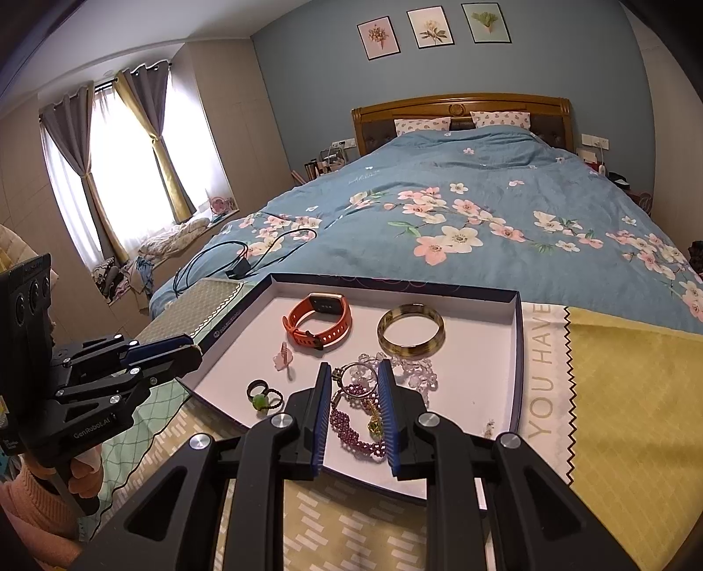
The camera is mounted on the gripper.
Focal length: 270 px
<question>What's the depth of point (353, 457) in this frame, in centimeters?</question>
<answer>16.6 cm.</answer>
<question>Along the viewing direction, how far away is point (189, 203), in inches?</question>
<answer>81.7 in.</answer>
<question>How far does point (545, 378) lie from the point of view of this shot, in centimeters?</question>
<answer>16.9 cm.</answer>
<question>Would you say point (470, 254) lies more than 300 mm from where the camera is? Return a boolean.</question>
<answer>True</answer>
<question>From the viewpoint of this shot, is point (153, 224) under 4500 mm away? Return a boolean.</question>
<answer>True</answer>
